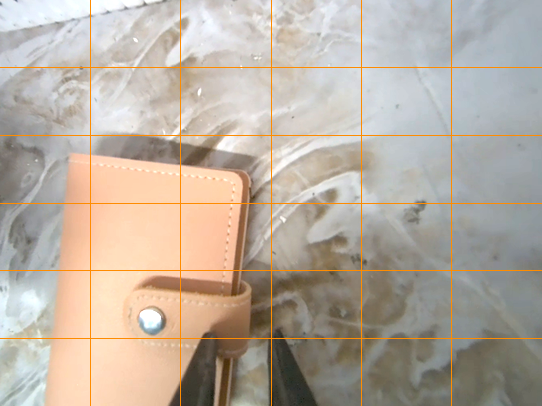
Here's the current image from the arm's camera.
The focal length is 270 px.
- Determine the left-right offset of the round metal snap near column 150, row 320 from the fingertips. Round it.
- 0.03 m to the left
